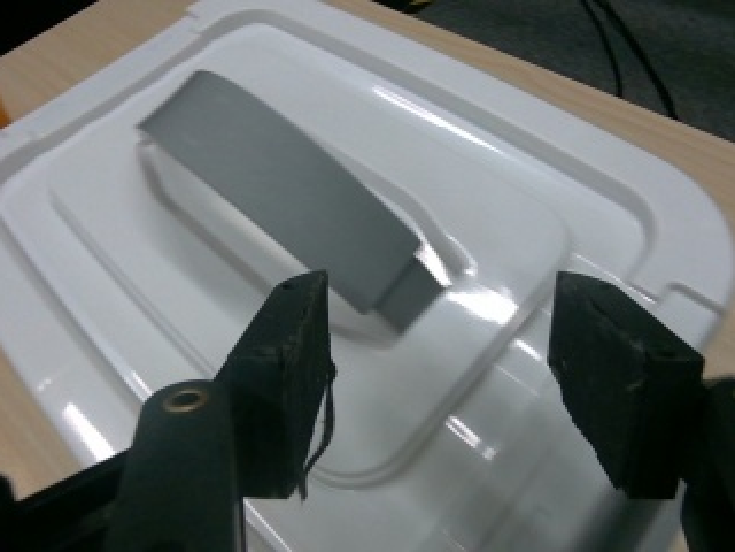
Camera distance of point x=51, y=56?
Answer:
Roughly 18.7 in.
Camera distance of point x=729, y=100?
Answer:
Roughly 45.2 in.
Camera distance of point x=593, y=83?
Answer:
Roughly 49.1 in.
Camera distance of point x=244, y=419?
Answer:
Roughly 2.8 in.
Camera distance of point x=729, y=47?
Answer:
Roughly 48.8 in.
